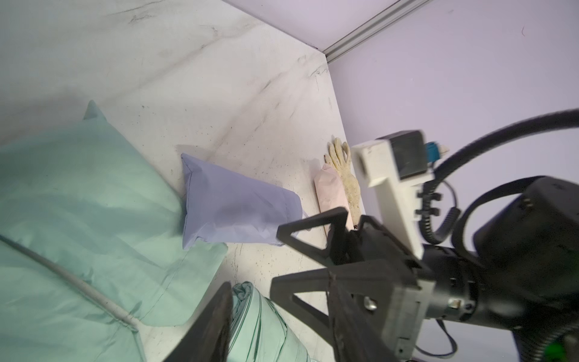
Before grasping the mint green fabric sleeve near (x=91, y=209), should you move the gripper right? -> no
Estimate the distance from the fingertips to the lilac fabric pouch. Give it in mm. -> 150 millimetres
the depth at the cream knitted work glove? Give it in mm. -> 498 millimetres
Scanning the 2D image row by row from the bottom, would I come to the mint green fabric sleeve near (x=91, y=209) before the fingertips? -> no
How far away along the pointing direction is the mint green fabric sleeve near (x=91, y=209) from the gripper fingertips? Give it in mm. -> 67 millimetres
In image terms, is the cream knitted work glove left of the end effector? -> no
